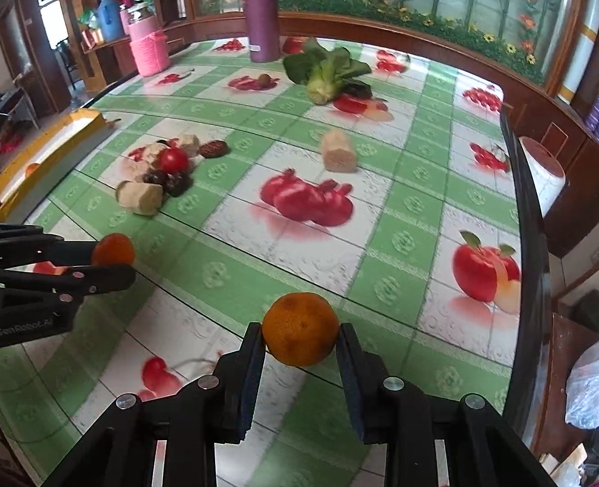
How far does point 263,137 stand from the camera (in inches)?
12.00

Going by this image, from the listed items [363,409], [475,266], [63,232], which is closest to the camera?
[363,409]

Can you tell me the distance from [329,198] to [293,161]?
63mm

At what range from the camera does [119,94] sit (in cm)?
43.9

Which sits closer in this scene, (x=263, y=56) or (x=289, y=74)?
(x=289, y=74)

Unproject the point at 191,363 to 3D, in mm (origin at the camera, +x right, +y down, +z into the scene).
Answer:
(-75, 82, 167)

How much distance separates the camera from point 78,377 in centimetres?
15.1

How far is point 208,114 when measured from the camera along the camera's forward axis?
34.3cm

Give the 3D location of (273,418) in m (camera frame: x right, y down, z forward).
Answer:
(-0.016, 0.110, 0.148)

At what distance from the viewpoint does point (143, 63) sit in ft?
1.471

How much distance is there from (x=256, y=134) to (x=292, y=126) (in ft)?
0.150

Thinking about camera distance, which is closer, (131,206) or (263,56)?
(131,206)

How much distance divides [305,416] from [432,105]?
0.456 m

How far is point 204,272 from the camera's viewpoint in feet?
0.683

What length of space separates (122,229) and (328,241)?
0.651ft

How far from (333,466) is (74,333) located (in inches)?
9.05

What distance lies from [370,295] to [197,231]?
0.153 m

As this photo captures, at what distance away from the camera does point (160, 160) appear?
254 mm

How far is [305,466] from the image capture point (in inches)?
5.13

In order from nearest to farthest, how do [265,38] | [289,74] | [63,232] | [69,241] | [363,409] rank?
[363,409], [69,241], [63,232], [289,74], [265,38]

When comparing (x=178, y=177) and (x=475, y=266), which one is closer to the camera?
(x=475, y=266)

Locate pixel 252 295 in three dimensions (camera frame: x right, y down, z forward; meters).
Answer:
(-0.035, 0.038, 0.198)

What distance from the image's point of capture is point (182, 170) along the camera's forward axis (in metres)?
0.256
